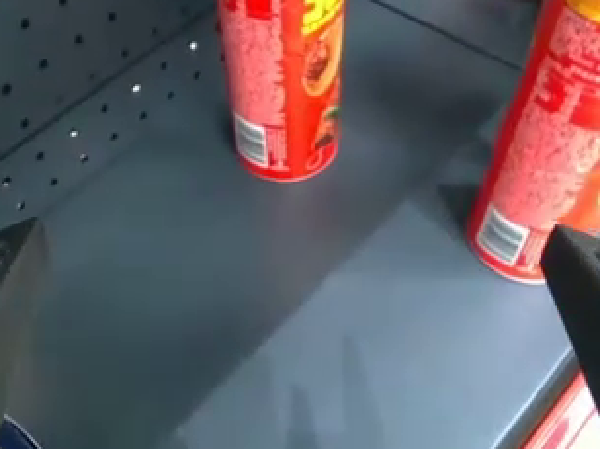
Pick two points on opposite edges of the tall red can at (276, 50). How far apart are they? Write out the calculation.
Actual size ≈ 6.1 cm
Endpoints: (225, 50), (341, 50)
Size in pixels = 341 − 225 = 116 px
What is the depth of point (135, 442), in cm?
31.8
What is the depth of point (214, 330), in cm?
34.9
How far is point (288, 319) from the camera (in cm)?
34.9
